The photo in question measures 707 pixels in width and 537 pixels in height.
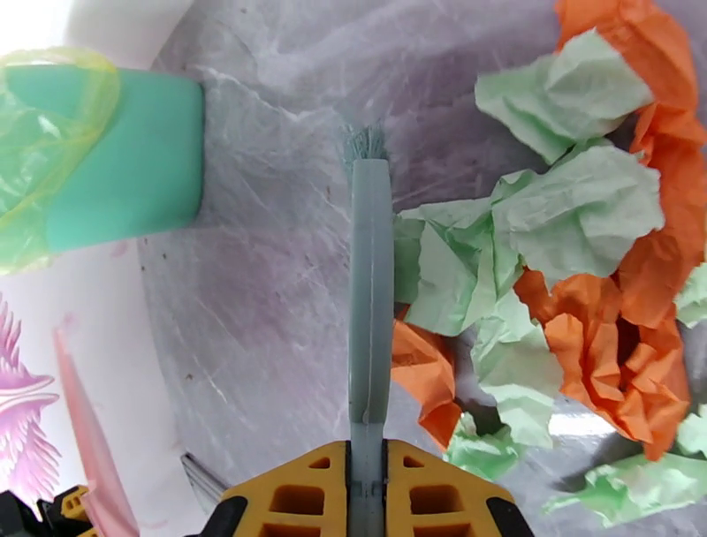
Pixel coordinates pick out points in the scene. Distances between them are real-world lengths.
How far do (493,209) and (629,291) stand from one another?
0.225ft

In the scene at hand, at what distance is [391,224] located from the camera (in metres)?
0.082

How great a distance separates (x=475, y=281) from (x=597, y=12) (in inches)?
5.58

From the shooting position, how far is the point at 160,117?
305mm

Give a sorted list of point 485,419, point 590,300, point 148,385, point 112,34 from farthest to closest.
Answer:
point 148,385 → point 112,34 → point 485,419 → point 590,300

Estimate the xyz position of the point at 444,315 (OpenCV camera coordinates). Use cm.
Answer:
(3.4, 2.0, 15.8)

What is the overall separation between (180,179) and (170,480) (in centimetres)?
65.8

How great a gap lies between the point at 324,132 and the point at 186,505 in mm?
823

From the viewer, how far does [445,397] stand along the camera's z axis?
191 millimetres

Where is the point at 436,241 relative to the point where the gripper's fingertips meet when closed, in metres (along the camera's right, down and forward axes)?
(0.029, -0.061, 0.071)

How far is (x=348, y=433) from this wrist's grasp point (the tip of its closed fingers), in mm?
188

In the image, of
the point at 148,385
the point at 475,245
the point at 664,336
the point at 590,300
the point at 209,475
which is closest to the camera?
the point at 664,336

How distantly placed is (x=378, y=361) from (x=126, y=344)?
0.722 meters

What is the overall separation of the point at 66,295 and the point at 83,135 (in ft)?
1.512

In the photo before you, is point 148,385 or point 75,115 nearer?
point 75,115

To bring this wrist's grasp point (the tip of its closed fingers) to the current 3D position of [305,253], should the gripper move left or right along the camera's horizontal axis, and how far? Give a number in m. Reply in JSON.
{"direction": "left", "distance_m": 0.044}

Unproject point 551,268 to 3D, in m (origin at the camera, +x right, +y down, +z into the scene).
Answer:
(0.068, -0.001, 0.123)

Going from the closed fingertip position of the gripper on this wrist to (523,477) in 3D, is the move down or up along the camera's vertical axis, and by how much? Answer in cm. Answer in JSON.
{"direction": "down", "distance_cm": 6.8}

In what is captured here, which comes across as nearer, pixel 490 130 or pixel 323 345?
pixel 490 130

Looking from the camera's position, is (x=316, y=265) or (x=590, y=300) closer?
(x=590, y=300)

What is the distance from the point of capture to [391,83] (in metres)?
0.196

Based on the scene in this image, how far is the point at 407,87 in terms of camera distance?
18.9cm

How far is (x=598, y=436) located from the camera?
5.57 inches

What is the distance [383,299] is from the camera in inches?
3.06

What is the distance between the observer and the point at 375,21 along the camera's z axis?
7.66 inches

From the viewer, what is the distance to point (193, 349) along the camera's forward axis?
17.59 inches

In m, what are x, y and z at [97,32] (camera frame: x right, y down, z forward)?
(-0.396, -0.353, 0.341)
